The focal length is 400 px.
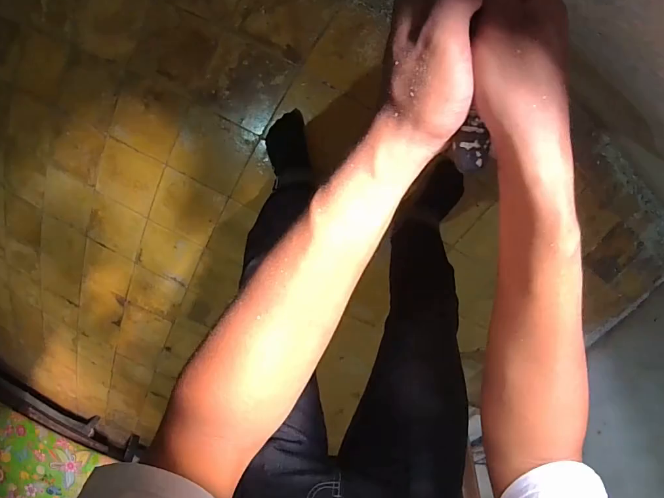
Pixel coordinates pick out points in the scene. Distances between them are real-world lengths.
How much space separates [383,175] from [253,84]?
0.782m

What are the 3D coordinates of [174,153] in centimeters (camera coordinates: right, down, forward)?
(-42.3, -25.6, 100.3)

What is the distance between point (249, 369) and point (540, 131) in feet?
0.692

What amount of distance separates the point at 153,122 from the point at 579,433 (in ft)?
3.526

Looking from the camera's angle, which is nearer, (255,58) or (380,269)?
(255,58)

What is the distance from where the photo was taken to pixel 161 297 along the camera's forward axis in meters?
1.289

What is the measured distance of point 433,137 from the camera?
0.662ft

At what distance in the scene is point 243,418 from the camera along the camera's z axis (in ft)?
0.795

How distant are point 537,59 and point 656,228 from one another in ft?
4.240

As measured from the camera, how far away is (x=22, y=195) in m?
1.091

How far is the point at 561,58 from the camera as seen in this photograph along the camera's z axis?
6.49 inches

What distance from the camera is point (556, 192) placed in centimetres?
18.3

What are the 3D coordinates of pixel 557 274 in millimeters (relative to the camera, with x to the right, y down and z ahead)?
(127, 14, 202)

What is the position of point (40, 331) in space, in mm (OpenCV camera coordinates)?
(-1390, 382, 1520)

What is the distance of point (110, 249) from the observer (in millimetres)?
1191

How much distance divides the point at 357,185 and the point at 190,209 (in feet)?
3.192

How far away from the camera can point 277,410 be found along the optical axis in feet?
0.868

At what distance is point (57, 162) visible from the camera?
39.91 inches

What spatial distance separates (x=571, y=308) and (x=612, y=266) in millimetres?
1224
